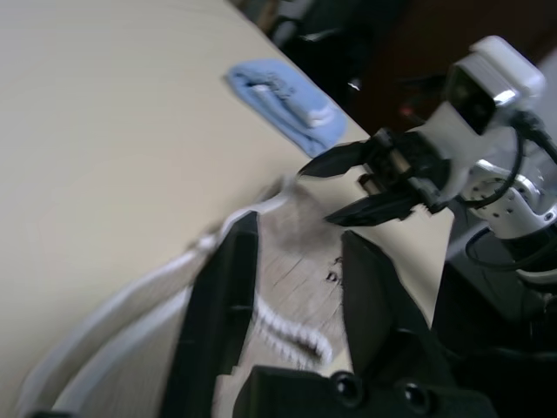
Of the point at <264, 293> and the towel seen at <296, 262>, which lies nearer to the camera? the point at <264, 293>
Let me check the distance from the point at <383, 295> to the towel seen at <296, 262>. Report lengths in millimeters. approximately 236 mm
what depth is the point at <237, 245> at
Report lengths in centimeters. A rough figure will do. approximately 10 cm
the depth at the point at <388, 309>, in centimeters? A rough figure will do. approximately 8 cm
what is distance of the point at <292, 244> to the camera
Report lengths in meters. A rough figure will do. approximately 0.34 m
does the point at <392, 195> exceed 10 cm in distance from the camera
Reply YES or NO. YES
